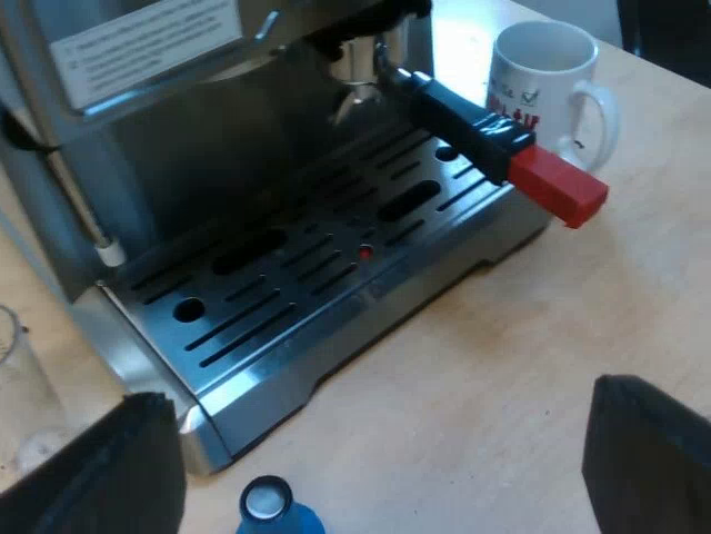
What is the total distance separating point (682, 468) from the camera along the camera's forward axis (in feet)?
0.289

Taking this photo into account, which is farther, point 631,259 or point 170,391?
point 631,259

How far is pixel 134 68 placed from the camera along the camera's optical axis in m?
0.241

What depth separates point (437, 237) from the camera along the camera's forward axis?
0.447 metres

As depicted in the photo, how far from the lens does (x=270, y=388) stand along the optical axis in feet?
1.263

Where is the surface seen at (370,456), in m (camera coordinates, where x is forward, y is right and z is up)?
(0.404, 0.003, -0.104)

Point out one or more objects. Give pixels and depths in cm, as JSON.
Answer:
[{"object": "light wooden table", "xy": [533, 333], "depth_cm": 46.3}, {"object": "holder", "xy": [383, 67], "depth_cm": 39.3}, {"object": "slotted metal drip tray", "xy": [322, 273], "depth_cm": 42.8}, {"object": "bright red block", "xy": [558, 185], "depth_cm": 32.5}, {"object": "espresso machine", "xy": [223, 134], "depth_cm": 43.2}]

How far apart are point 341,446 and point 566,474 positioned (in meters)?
0.132

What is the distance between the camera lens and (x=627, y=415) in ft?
0.335

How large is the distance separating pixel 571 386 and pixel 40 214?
0.334 metres

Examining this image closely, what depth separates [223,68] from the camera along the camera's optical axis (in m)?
0.266

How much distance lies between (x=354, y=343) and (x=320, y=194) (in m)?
0.119

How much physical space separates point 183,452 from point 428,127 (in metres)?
0.223

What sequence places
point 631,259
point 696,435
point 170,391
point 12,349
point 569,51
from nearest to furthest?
point 696,435
point 12,349
point 170,391
point 631,259
point 569,51

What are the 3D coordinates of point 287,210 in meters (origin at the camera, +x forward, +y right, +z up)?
(0.467, -0.054, 0.051)

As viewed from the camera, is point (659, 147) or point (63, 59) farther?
point (659, 147)

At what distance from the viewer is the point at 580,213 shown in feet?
1.042

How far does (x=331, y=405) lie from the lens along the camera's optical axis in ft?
1.403
